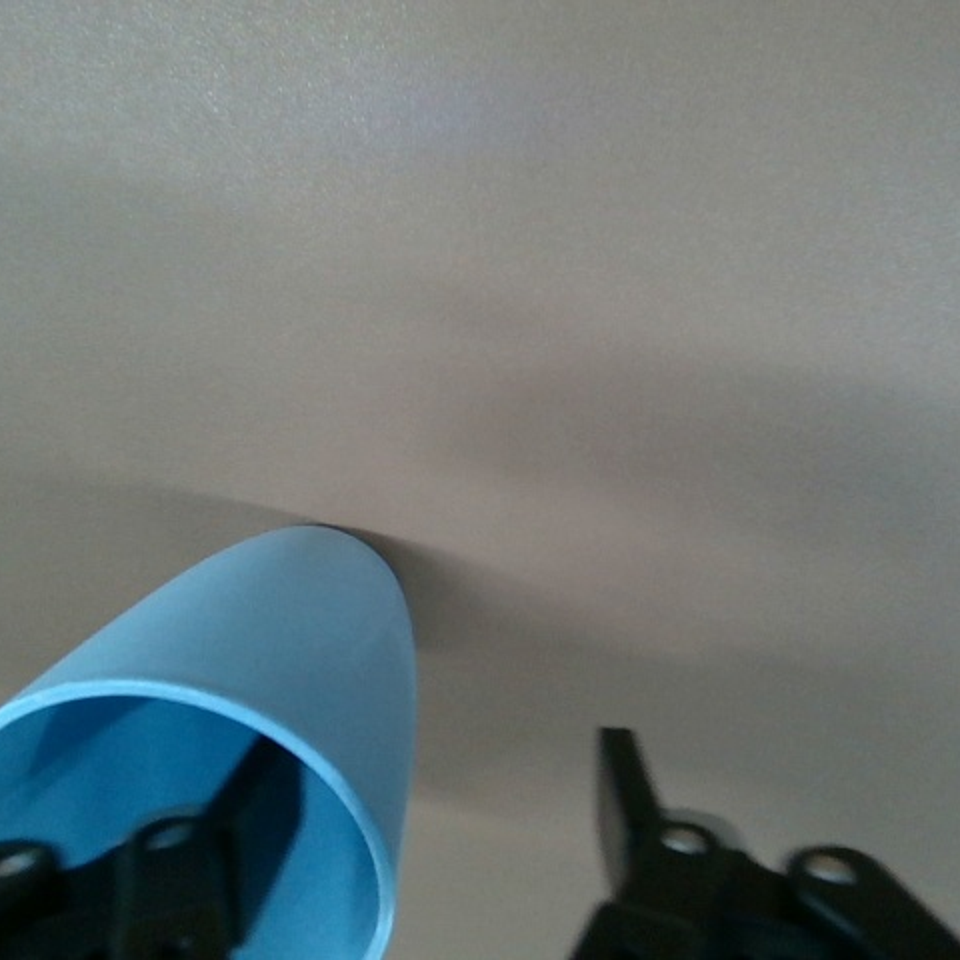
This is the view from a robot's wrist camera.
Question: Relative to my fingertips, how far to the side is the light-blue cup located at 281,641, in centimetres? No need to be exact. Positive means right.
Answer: -3

